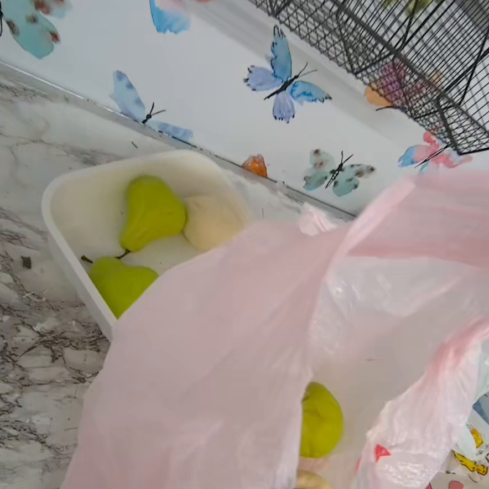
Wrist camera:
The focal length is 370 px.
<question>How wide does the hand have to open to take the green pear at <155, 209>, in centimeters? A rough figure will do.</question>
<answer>7 cm</answer>
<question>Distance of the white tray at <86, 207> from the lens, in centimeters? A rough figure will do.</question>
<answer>43 cm</answer>
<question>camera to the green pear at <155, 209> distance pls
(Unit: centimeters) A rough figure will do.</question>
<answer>44 cm</answer>
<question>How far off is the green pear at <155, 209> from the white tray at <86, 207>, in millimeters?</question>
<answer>78 mm</answer>
